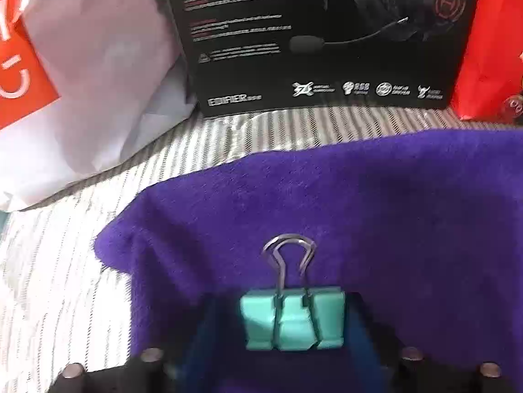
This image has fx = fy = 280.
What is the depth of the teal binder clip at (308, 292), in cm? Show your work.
Actual size ≈ 3.8 cm
Endpoints: (249, 292), (344, 292)
Size in the image = 344 - 249 = 95 px
Depth = focal length * actual size / size in the image = 280 * 3.8 / 95 = 11.2 cm
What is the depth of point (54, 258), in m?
0.157
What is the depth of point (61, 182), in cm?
16.2
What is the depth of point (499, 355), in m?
0.100
